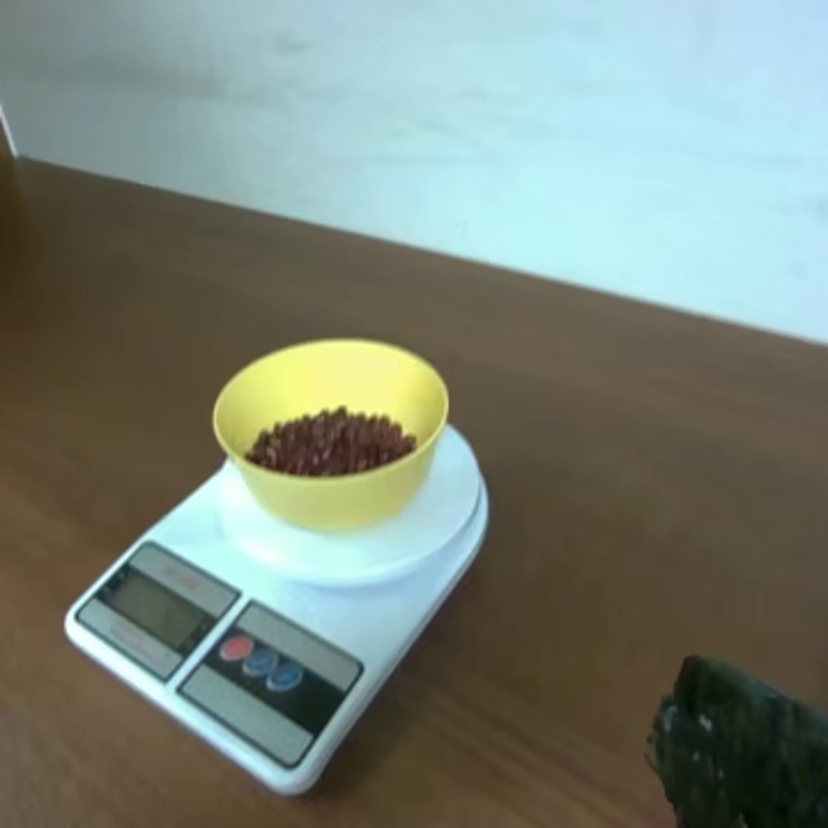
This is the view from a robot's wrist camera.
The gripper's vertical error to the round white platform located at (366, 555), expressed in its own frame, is 14.3 centimetres down.
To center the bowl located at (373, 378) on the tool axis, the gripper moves 3.0 centimetres to the right and 8.9 centimetres down.
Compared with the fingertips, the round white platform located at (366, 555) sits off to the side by 2.2 centimetres to the right.
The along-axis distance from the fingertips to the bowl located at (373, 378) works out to 32.6 centimetres.
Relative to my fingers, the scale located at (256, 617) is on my left.
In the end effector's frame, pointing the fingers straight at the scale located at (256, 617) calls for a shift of 3.1 centimetres to the left and 16.7 centimetres down.
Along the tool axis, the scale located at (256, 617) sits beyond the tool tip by 21.3 centimetres.
